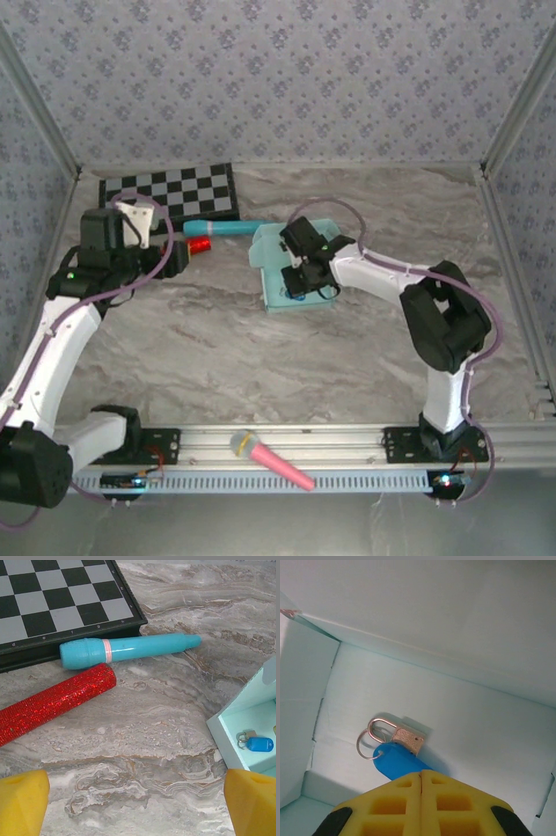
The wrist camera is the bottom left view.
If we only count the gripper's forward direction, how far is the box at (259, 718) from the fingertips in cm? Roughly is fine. About 26 cm.
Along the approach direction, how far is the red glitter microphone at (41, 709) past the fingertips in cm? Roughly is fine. About 17 cm, forward only.
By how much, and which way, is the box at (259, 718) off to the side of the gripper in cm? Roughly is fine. Maybe 21 cm right.
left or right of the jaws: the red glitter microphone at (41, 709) From what I can see, left.
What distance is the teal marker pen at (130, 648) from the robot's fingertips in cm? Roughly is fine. Roughly 27 cm.
